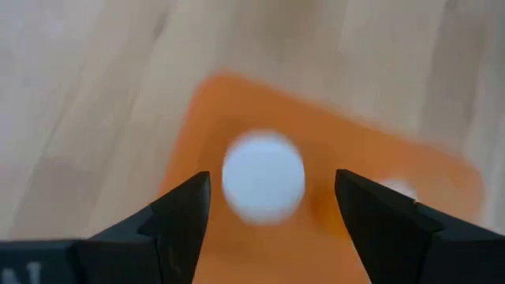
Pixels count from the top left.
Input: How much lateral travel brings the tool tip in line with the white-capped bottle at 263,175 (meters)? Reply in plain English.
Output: It's 0.006 metres to the left.
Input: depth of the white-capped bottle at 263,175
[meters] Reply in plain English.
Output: 0.125 metres from the camera.
